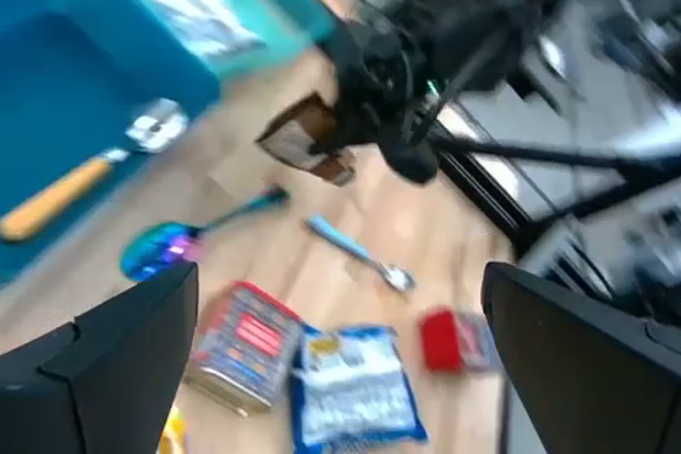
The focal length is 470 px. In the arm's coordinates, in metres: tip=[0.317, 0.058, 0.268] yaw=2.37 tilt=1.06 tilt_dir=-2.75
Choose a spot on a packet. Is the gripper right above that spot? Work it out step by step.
Packet: pixel (302, 144)
Spot straight below the gripper: (69, 421)
Gap right in the picture ≈ 0.139 m
Gap up in the picture ≈ 0.256 m
Picture right, in the arm's axes = (cos(yaw), sin(yaw)) = (cos(2.37), sin(2.37)) = (-0.717, 0.697)
Picture up, in the arm's axes = (-sin(yaw), cos(yaw)) = (-0.697, -0.717)
Move = gap right × picture right + gap up × picture up = 0.139 × (-0.717, 0.697) + 0.256 × (-0.697, -0.717) = (-0.278, -0.087) m
Goal = tip + move = (0.317, 0.058) + (-0.278, -0.087) = (0.039, -0.029) m
Length of the move = √((-0.278)² + (-0.087)²) = 0.291 m
Lined up (within 0.02 m)? 0.291 ≥ 0.02, so no
